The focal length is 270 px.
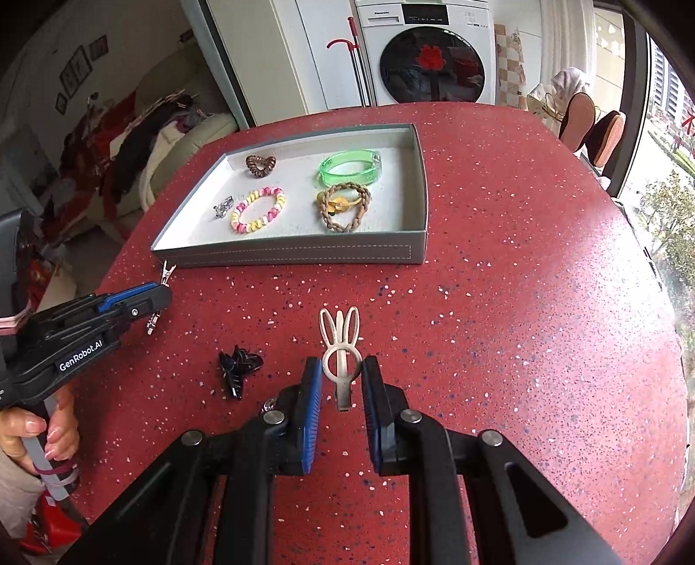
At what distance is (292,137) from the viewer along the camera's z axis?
340 mm

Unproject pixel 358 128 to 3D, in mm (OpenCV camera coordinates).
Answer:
(15, -205, 317)

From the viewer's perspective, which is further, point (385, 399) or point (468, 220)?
point (468, 220)

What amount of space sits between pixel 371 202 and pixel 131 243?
1.353 ft

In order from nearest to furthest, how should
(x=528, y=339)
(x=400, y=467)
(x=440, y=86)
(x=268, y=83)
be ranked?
(x=400, y=467) < (x=528, y=339) < (x=268, y=83) < (x=440, y=86)

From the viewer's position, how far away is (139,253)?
329 mm

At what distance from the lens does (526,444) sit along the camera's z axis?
117 mm

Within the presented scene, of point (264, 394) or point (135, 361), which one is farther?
point (135, 361)

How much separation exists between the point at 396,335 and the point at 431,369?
34mm

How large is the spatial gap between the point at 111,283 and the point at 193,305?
234 mm

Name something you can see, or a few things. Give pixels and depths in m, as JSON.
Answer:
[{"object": "beige rabbit-ear clip", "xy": [341, 349], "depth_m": 0.129}]

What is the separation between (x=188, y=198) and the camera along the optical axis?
12.12 inches

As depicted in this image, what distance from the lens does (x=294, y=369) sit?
17.9cm

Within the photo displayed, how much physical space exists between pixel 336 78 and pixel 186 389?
144.1cm

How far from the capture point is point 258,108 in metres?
0.982

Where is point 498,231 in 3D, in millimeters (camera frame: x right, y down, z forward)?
(138, -48, 217)

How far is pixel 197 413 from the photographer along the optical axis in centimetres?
16.8

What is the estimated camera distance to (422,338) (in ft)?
0.575
